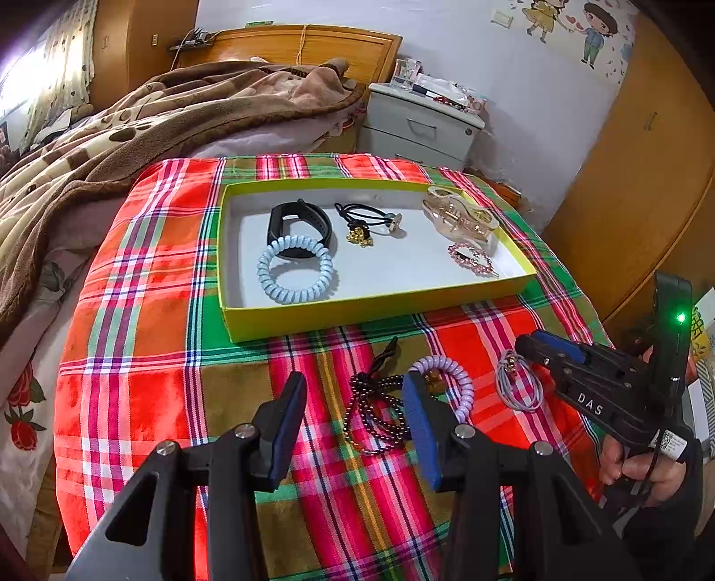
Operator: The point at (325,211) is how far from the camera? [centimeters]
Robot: 26.5
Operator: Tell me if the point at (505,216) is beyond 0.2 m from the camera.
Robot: yep
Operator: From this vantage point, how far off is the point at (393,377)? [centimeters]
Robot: 16.7
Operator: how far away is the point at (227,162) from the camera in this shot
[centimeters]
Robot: 29.5
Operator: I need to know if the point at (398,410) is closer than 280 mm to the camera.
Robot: yep
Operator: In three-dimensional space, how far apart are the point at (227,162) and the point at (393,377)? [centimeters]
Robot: 32.5
